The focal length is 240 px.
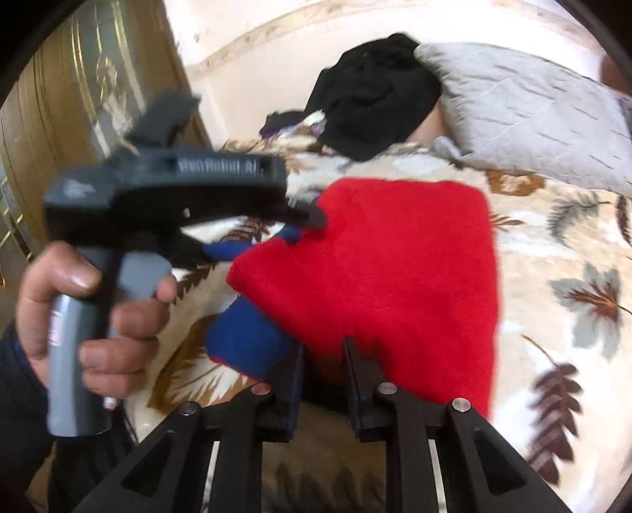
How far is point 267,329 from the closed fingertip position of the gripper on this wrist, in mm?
54

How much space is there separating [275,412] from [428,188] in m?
0.252

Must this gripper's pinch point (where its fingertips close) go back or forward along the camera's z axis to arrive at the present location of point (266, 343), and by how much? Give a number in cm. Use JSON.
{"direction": "forward", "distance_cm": 3.3}

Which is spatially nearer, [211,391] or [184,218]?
[184,218]

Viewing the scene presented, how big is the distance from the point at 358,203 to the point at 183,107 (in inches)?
6.71

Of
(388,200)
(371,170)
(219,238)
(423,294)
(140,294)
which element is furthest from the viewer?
(371,170)

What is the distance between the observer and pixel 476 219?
184mm

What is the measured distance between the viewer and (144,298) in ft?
0.331

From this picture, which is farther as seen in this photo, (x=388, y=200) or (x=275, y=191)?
(x=388, y=200)

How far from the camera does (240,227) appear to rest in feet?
1.053

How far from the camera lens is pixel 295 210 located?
0.457 feet

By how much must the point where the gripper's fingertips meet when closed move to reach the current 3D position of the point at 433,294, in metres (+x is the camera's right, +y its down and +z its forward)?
(0.069, -0.027, 0.010)

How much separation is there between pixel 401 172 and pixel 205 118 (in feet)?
3.773

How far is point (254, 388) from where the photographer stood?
0.076 metres

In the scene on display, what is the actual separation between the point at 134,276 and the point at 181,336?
0.133m

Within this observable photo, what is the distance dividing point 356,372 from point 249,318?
0.362 ft

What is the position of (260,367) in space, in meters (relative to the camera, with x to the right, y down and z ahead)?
(-0.041, 0.061, 0.154)

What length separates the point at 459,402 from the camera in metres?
0.064

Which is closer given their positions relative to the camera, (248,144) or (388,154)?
(388,154)

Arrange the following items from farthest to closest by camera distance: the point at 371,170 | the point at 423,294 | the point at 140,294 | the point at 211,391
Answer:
the point at 371,170
the point at 211,391
the point at 423,294
the point at 140,294

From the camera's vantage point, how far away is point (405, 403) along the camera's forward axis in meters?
0.066

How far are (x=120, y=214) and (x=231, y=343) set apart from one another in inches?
4.75

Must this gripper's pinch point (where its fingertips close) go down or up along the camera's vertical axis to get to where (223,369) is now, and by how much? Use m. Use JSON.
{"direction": "down", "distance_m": 0.037}

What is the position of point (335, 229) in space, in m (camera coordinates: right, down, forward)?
(0.012, -0.039, 0.191)

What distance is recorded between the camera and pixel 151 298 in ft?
0.340

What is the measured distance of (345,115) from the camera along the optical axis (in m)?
0.481

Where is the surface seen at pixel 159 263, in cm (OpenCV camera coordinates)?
(-8.4, -0.8, 10.7)
